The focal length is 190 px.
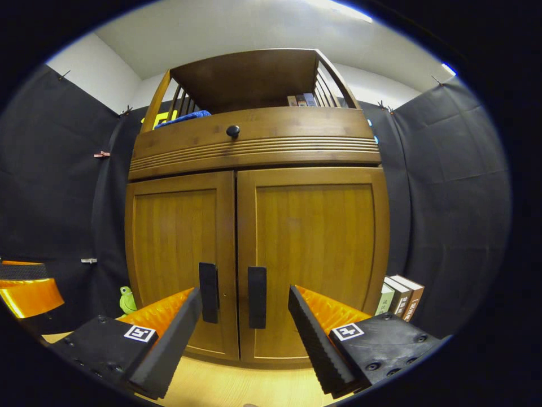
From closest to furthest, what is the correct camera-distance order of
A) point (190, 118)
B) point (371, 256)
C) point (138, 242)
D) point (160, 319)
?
1. point (160, 319)
2. point (371, 256)
3. point (138, 242)
4. point (190, 118)

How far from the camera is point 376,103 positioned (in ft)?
3.248

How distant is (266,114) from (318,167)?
0.165 metres

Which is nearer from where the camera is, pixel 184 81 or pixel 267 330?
pixel 267 330

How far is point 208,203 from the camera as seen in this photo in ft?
1.053

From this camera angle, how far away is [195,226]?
1.041 ft

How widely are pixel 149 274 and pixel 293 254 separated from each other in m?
0.317

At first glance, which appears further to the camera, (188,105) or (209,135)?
(188,105)

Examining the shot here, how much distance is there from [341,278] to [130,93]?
2.266 m

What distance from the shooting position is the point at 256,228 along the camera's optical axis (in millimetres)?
308

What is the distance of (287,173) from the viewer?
315mm

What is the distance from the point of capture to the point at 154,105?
40.5cm

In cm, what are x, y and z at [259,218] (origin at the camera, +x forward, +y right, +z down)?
(31.1, -1.9, 2.9)

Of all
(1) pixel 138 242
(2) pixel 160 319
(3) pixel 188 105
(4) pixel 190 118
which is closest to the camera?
(2) pixel 160 319

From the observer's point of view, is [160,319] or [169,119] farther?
[169,119]

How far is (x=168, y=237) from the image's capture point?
317mm

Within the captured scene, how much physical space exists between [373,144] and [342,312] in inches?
13.62

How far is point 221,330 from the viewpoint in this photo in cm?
28.9

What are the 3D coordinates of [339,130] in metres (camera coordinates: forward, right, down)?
(0.322, 0.144, -0.166)

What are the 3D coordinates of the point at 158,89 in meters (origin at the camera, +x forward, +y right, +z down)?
(0.420, -0.372, -0.470)

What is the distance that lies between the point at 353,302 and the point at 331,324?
10.78 inches

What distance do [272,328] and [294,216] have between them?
26.1cm

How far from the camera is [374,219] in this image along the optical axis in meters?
0.292
